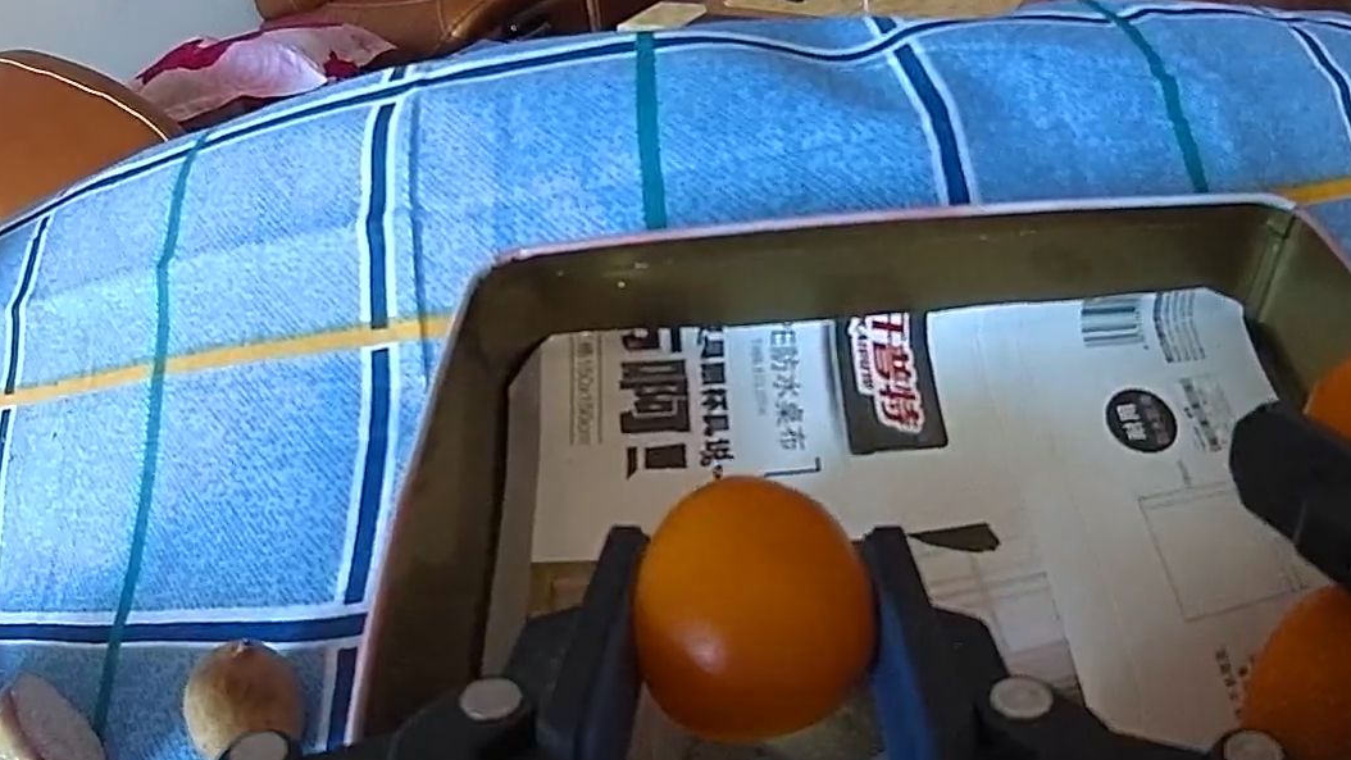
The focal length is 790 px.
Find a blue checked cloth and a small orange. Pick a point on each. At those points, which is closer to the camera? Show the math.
Blue checked cloth: at (186, 364), depth ≈ 18.6 cm
Small orange: at (749, 596), depth ≈ 9.4 cm
Comparison: 9.4 < 18.6
Closer: small orange
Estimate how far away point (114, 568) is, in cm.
15.8
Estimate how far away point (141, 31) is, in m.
1.553
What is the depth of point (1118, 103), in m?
0.205
